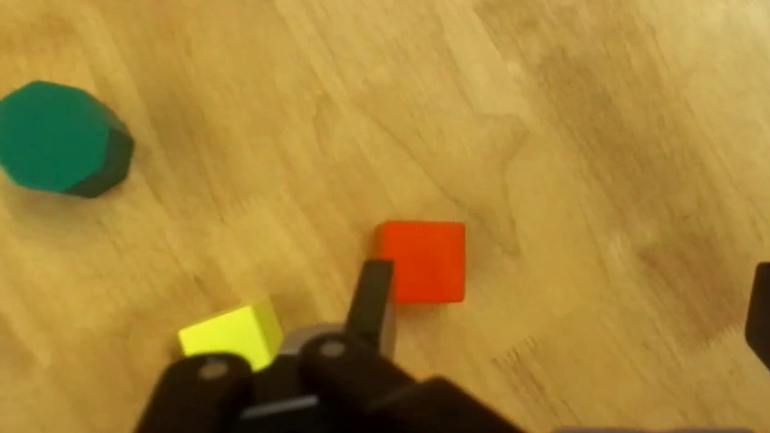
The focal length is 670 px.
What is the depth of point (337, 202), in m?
0.286
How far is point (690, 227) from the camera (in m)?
0.319
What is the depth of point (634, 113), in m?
0.317
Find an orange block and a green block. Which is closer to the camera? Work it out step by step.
Orange block: pixel (425, 261), depth ≈ 26.4 cm
Green block: pixel (49, 140), depth ≈ 22.9 cm
Depths: 22.9 < 26.4
Answer: green block
